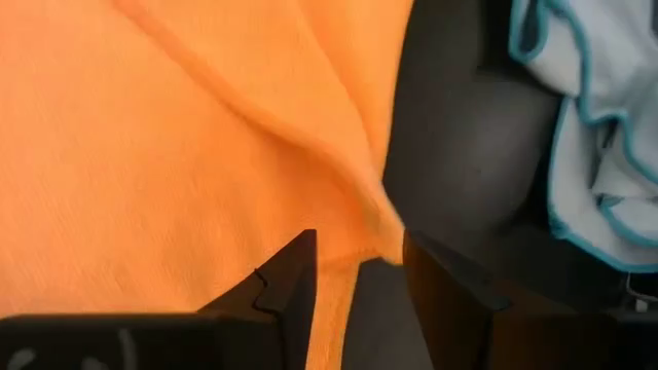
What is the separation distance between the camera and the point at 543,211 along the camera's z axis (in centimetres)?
21.9

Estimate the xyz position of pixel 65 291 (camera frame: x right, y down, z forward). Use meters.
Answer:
(-0.087, 0.034, 0.107)

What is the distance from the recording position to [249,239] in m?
0.132

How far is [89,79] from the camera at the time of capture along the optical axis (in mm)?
109

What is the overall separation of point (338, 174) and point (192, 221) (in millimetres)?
59

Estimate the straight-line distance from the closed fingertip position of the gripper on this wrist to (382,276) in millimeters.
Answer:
62

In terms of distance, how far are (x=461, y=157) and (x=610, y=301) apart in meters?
0.187

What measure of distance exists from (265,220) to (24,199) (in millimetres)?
77

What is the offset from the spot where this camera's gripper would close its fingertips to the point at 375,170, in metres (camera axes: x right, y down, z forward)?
(0.009, -0.026, 0.031)

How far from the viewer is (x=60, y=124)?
0.106 metres

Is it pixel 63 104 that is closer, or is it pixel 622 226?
pixel 63 104

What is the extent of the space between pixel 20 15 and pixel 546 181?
10.70 inches

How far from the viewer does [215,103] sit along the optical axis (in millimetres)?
124

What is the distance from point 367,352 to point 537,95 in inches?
7.53

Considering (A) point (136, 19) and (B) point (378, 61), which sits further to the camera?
(B) point (378, 61)

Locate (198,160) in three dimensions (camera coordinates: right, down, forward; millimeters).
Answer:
(-49, -10, 123)

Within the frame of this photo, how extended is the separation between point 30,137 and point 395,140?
0.142 metres

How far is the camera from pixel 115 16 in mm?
111

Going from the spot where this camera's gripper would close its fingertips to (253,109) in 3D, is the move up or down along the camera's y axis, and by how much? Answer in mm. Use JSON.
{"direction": "up", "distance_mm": 49}

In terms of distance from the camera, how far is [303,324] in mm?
79

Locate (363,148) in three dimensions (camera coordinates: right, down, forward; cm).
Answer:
(1.3, -1.6, 13.8)

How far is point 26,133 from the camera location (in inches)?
4.04

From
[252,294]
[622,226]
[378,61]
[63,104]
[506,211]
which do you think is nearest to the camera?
[252,294]

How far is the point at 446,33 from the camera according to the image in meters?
0.182

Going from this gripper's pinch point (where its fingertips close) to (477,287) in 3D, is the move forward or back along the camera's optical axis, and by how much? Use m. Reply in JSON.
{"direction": "back", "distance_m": 0.043}

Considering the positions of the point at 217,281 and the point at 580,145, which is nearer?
the point at 217,281

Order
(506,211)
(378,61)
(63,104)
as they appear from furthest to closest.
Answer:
1. (506,211)
2. (378,61)
3. (63,104)
